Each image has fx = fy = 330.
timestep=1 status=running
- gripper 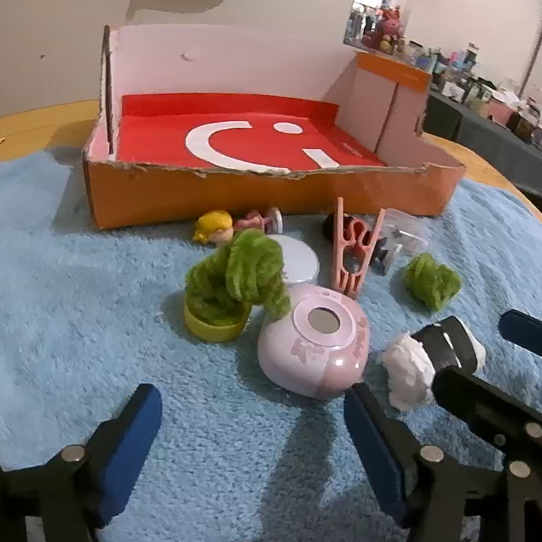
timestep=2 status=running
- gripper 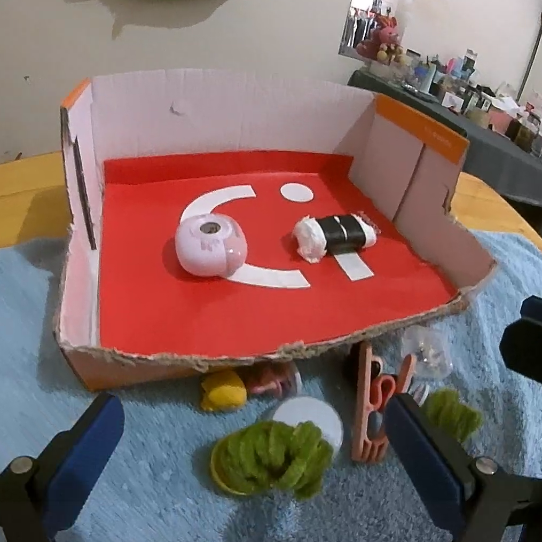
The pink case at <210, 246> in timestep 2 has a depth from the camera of 7.6 inches.
